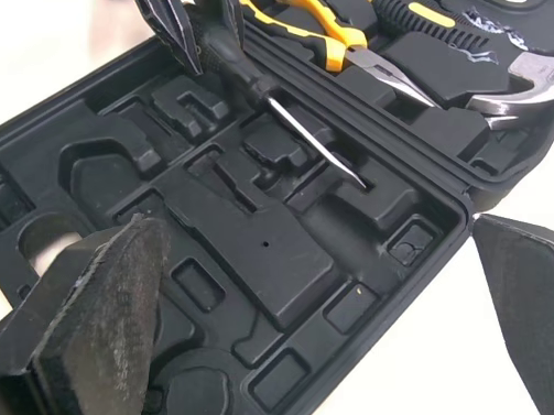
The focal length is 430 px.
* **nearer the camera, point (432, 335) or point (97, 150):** point (432, 335)
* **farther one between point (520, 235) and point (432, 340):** point (432, 340)
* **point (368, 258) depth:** 0.211 meters
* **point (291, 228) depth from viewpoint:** 0.218 meters
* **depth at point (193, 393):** 0.181 meters
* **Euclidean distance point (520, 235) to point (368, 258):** 0.135 meters
